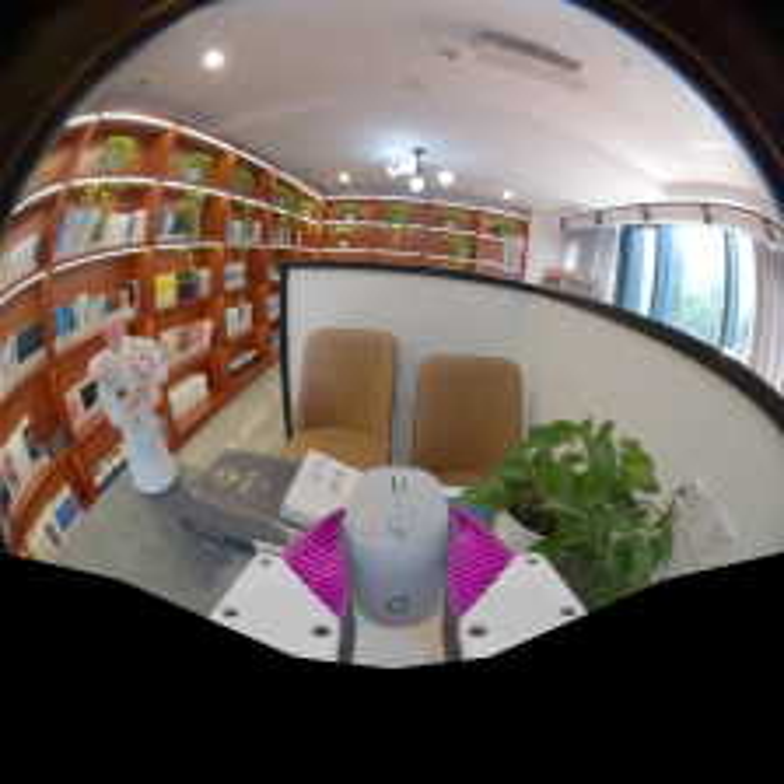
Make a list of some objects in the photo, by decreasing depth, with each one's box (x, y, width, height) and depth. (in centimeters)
1. green potted plant: [329, 224, 28, 24]; 411.6 cm
2. green potted plant: [336, 203, 24, 17]; 398.6 cm
3. green potted plant: [441, 210, 21, 21]; 391.4 cm
4. green potted plant: [490, 217, 24, 21]; 384.2 cm
5. gray curtain: [564, 228, 56, 73]; 294.1 cm
6. ceiling light: [385, 147, 70, 45]; 199.2 cm
7. green potted plant: [234, 164, 22, 32]; 193.8 cm
8. green potted plant: [178, 186, 28, 80]; 145.4 cm
9. brown leather chair: [284, 329, 115, 140]; 129.6 cm
10. brown leather chair: [413, 354, 109, 132]; 103.6 cm
11. white book: [280, 452, 80, 76]; 48.1 cm
12. white vase: [122, 420, 56, 74]; 47.5 cm
13. pink flower: [126, 340, 42, 45]; 36.4 cm
14. green potted plant: [455, 420, 227, 189]; 27.9 cm

